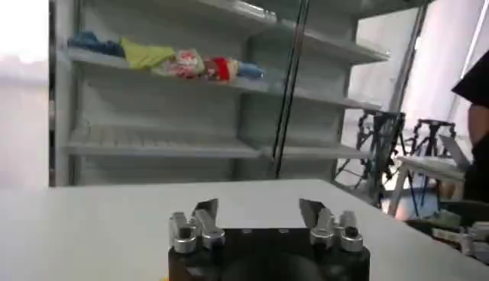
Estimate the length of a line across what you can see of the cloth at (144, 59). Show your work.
True size ≈ 9.5 cm
Opposite edges: (143, 68), (147, 46)
Size in the image = √((147 − 143)² + (68 − 46)²) = 22 px
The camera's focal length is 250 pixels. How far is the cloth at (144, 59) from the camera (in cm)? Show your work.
Distance = focal length × true size ÷ size in the image = 250 × 9.5 ÷ 22 = 108.0 cm
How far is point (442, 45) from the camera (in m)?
3.18
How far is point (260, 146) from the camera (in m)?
1.42
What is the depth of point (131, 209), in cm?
47.8
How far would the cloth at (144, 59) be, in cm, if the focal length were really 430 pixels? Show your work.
Distance = focal length × true size ÷ size in the image = 430 × 9.5 ÷ 22 = 185.7 cm
